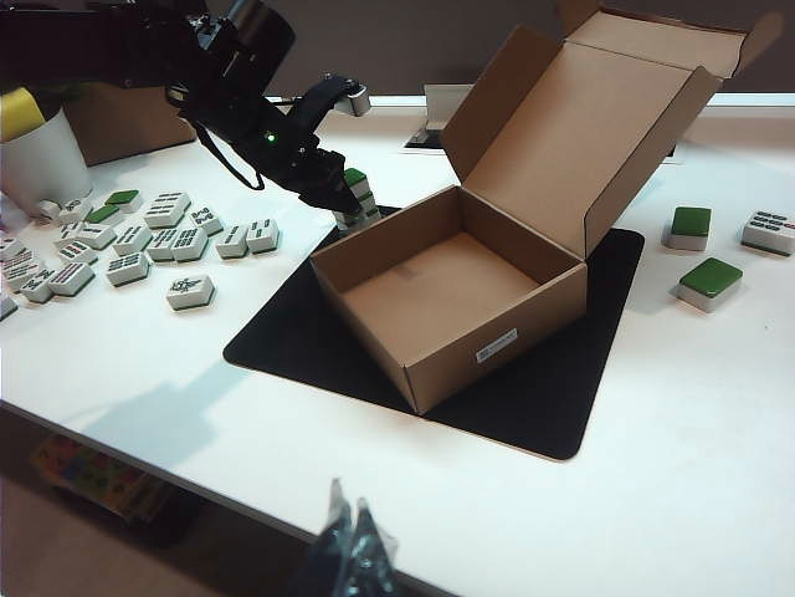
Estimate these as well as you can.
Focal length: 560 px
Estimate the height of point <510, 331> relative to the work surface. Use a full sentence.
Point <510, 331> is 40mm above the work surface.
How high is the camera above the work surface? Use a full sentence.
The camera is 385mm above the work surface.
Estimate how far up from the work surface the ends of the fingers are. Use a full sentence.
The fingertips are 297mm off the work surface.
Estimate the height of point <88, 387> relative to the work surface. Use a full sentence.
Point <88, 387> is 0mm above the work surface.
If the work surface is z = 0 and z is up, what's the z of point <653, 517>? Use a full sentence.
Measured up from the work surface, point <653, 517> is at 0mm.
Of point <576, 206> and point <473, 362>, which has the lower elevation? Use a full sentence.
The one that's lower is point <473, 362>.
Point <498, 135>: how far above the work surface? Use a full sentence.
Relative to the work surface, the height of point <498, 135> is 98mm.
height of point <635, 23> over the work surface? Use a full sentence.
Measured up from the work surface, point <635, 23> is at 177mm.
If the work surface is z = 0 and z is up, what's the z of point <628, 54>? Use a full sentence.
Point <628, 54> is 161mm above the work surface.
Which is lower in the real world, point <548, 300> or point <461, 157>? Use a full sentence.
Of point <548, 300> and point <461, 157>, point <548, 300> is lower.
